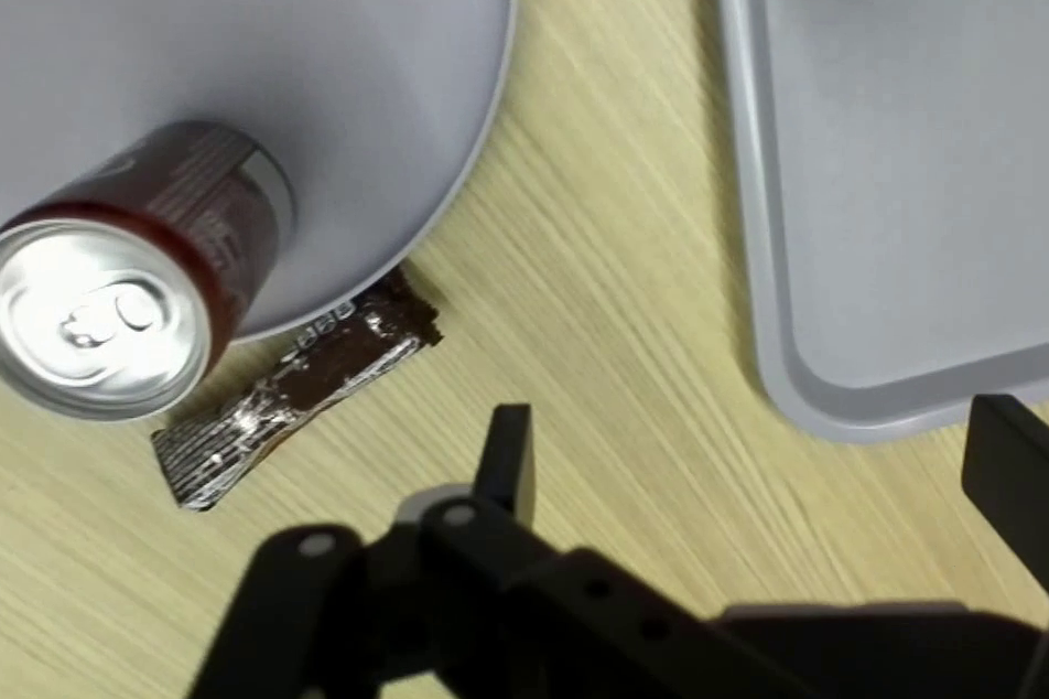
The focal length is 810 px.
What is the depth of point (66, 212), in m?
0.188
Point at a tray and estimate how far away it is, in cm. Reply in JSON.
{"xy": [1015, 149], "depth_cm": 32.3}
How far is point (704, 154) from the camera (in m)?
0.308
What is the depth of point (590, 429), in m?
0.351
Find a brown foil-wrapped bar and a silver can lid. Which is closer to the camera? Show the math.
Brown foil-wrapped bar: at (374, 331), depth ≈ 29.9 cm
Silver can lid: at (85, 318), depth ≈ 19.5 cm
Compare the depths: 19.5 < 29.9
Closer to the camera: silver can lid
